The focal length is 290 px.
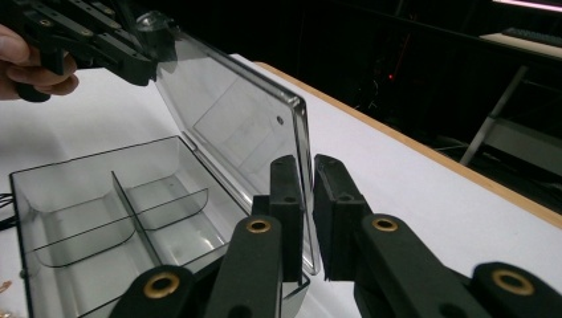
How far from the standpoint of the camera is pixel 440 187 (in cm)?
34.3

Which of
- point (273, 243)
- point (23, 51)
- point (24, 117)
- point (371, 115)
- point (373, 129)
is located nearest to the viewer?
point (273, 243)

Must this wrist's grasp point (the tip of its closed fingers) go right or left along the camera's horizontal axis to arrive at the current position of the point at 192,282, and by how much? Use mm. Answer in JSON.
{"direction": "left", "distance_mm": 25}

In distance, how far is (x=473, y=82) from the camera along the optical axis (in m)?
1.519

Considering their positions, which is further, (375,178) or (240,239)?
(375,178)

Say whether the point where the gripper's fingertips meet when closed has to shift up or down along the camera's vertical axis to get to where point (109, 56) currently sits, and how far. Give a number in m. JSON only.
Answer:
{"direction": "up", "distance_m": 0.081}

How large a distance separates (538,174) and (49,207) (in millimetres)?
2158

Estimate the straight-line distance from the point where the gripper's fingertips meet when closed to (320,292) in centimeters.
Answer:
13.5

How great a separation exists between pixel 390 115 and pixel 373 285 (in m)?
2.075

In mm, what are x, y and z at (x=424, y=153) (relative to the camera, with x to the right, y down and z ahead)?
(219, -9, 437)

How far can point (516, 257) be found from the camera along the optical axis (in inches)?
10.56

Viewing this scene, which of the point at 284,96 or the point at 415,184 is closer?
the point at 284,96

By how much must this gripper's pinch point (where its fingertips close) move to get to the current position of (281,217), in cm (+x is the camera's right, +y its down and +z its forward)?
(-0.9, 0.9, -3.8)

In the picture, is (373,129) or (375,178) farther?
(373,129)

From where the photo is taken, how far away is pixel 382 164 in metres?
0.366

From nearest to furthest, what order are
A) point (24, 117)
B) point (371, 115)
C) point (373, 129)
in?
point (24, 117), point (373, 129), point (371, 115)

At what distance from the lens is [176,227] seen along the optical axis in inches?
9.30

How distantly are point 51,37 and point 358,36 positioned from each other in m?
1.498

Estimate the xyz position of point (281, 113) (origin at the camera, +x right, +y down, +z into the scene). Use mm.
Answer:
(0, -15, 95)

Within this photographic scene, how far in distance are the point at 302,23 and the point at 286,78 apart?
3.166ft

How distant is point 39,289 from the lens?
0.155 metres

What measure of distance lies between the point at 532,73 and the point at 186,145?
167.0 cm

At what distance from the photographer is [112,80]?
17.60 inches

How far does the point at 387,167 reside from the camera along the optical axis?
363mm

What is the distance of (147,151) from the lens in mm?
255

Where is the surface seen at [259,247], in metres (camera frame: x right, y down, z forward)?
(-0.005, 0.019, 0.061)

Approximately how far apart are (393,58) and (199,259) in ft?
6.286
